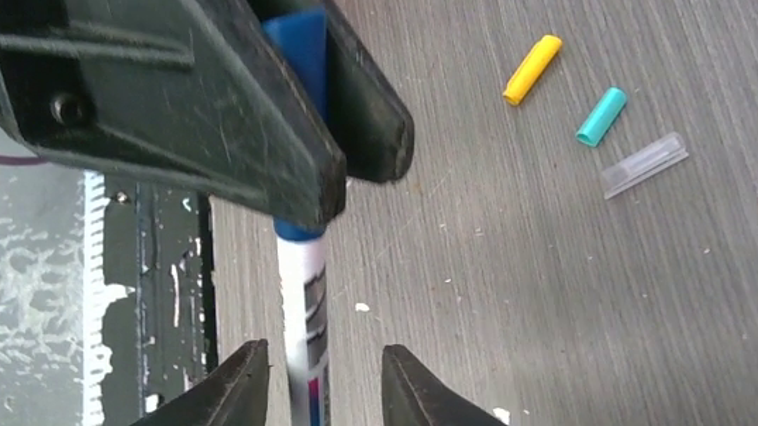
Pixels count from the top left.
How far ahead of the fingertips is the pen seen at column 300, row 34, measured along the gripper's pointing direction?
9 millimetres
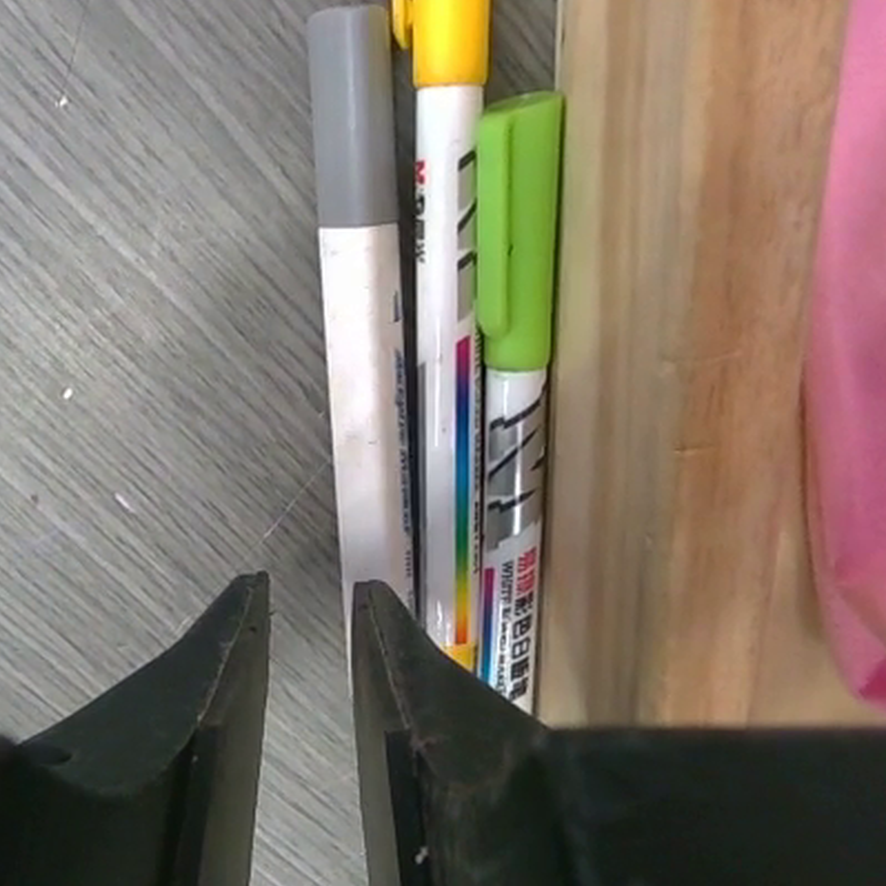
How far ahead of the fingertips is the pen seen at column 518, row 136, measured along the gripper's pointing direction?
38 millimetres
